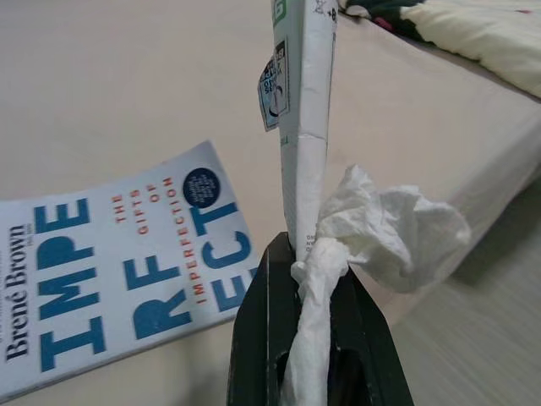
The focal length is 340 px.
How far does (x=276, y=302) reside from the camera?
68mm

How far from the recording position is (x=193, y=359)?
24.8cm

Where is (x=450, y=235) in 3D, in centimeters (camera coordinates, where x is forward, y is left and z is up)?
(7.9, -4.2, -0.9)

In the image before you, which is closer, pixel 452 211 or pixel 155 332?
pixel 452 211

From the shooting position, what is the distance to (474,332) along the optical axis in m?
0.82

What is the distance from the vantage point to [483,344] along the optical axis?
0.80 meters

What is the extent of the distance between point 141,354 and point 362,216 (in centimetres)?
22.5

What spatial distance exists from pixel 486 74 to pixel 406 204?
2.274 ft

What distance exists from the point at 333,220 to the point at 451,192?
400 millimetres

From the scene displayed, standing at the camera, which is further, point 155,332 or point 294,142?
point 155,332

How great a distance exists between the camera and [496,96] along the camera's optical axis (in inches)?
22.71

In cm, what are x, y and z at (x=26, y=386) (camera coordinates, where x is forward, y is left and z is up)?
(22.3, 15.9, -12.2)

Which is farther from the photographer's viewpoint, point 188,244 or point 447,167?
point 447,167

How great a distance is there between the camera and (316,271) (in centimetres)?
7.0

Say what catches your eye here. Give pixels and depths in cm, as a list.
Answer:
- thin flattened carton (305, 110): 8.7 cm
- crumpled white tissue (385, 223): 8.4 cm

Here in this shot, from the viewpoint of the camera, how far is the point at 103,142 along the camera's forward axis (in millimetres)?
408

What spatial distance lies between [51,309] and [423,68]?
2.195ft

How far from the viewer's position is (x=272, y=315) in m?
0.07
